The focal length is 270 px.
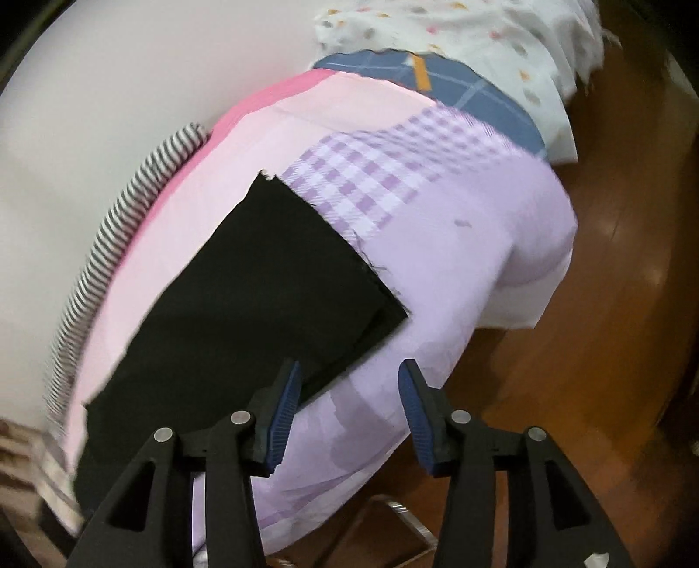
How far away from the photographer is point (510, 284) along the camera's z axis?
182 millimetres

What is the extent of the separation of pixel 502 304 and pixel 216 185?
37.9 cm

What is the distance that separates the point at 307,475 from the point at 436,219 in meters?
0.18

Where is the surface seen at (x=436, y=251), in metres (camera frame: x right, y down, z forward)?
(0.053, -0.028, 0.154)

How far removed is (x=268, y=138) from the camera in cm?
30.3

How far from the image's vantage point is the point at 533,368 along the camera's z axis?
548 millimetres

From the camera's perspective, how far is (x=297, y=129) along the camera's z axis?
0.28 m

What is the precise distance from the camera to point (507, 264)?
0.499 feet

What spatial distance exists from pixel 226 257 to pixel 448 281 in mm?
189

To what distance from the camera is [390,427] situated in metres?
0.14

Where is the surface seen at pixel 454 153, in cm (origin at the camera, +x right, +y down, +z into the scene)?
(10.8, -14.6, 22.9)

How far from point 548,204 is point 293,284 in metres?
0.23

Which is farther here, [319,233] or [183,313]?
[183,313]

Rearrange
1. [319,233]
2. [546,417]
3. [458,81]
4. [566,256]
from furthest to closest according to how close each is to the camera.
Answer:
1. [546,417]
2. [458,81]
3. [566,256]
4. [319,233]

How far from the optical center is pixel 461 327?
140mm

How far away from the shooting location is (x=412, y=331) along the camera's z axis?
0.14 metres

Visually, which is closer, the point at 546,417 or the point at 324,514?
the point at 324,514

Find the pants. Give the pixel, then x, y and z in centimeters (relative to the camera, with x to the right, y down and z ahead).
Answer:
(244,306), at (-7.9, 0.6, 19.7)
